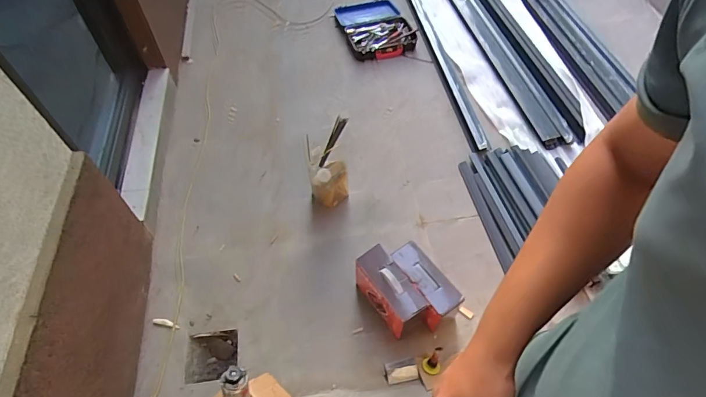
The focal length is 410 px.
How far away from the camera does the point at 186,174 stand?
1687 millimetres

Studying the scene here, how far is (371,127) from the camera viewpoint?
1.880 metres

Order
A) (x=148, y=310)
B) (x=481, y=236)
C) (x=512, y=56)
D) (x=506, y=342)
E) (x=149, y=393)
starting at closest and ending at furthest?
(x=506, y=342) → (x=149, y=393) → (x=148, y=310) → (x=481, y=236) → (x=512, y=56)

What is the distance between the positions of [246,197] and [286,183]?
167 millimetres

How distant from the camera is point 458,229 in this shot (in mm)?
1577

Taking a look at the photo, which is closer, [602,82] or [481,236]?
[481,236]

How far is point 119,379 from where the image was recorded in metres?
1.194

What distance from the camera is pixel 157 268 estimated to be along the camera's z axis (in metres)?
1.459

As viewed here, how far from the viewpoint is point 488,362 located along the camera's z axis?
40.6 centimetres

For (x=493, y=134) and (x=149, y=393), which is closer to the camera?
(x=149, y=393)

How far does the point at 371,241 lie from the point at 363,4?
146.0 centimetres

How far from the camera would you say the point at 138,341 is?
133.1 cm

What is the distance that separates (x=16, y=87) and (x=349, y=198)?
1.067 meters

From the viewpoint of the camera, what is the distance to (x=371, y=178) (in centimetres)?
171.1

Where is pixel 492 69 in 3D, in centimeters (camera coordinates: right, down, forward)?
(72.7, -67.0, 210.5)

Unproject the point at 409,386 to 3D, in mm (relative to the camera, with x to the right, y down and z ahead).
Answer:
(176, 590, 1269)

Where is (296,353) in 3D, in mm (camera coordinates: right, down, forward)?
(-188, 514, 1343)

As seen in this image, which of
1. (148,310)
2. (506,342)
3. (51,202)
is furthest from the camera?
(148,310)

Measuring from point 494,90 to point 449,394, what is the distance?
1.878m

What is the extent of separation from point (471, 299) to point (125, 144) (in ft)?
4.652

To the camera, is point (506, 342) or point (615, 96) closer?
point (506, 342)

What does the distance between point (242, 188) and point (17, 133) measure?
0.781 meters

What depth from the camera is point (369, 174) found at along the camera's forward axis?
67.61 inches
